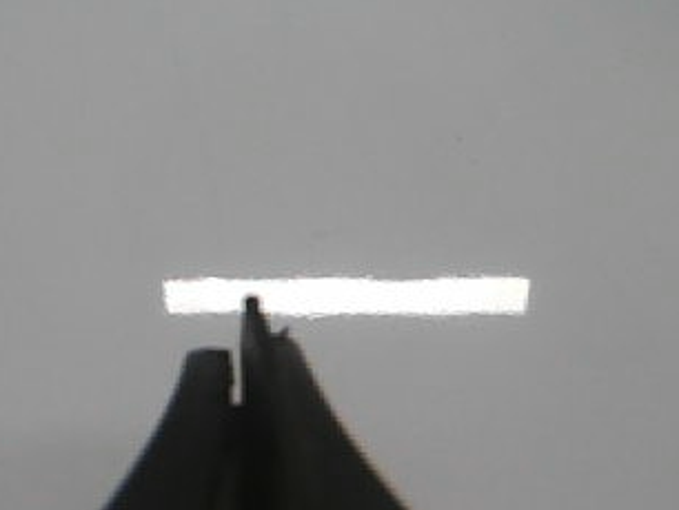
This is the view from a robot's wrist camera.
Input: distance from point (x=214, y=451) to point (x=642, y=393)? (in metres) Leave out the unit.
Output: 0.276
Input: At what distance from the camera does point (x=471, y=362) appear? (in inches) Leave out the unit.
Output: 13.5
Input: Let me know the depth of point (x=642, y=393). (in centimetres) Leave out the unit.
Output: 34.7
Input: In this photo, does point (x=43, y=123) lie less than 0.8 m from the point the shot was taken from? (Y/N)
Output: Y
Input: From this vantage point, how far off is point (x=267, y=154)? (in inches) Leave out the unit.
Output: 13.6
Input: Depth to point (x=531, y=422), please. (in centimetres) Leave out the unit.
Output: 34.4
